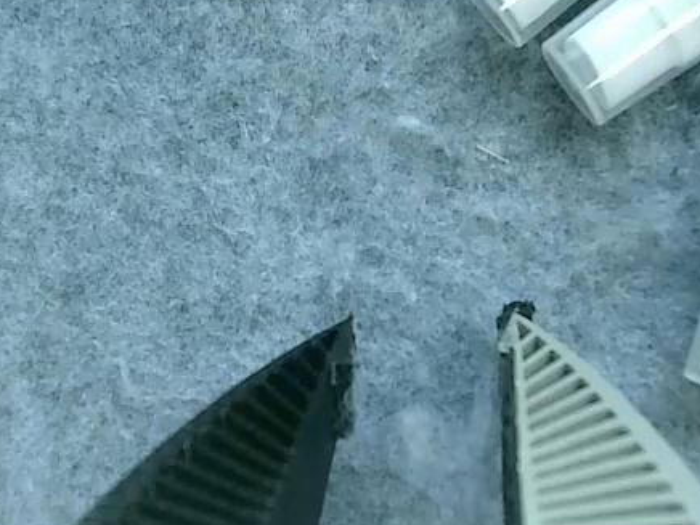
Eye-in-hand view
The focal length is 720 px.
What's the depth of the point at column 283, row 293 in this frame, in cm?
Around 13.7 centimeters.

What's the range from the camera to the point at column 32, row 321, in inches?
About 5.9 inches.

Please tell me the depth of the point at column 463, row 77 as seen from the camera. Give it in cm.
Roughly 12.9 centimeters from the viewpoint.

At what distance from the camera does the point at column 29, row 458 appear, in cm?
Looks like 15.0 centimeters.

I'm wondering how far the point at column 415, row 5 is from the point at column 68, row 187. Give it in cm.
About 7.9 centimeters, straight-line.

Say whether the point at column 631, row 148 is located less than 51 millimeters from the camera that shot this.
no

